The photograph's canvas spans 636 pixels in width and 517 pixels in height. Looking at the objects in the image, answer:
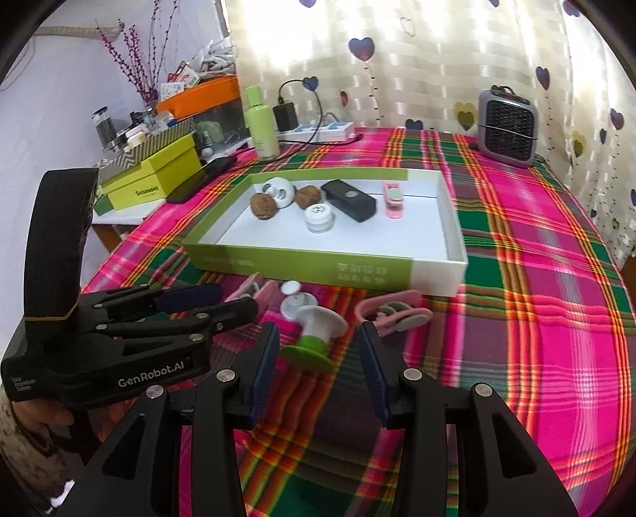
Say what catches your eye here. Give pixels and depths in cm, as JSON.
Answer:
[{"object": "pink clip", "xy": [394, 314], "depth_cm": 14.4}, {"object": "stopper", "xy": [314, 346], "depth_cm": 13.3}]

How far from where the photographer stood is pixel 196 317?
0.127 metres

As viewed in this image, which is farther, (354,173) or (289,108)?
(289,108)

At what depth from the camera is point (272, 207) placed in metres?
0.269

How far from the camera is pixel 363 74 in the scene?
17.36 inches

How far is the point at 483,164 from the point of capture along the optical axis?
1.021ft

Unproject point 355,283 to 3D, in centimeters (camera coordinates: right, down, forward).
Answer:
(2.8, 1.2, 17.7)

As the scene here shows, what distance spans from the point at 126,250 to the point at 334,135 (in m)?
0.446

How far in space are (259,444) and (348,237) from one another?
0.611 ft

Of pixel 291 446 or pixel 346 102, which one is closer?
pixel 291 446

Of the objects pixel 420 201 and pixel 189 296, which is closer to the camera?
pixel 189 296

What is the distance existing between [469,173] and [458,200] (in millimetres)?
91

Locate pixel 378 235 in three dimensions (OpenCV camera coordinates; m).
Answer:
(0.058, -0.029, 0.222)

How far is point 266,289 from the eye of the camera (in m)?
0.184

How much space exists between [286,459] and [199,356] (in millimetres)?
77

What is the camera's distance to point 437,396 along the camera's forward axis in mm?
63

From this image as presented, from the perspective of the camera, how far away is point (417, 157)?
0.346 m

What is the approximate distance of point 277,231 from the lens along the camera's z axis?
0.255m
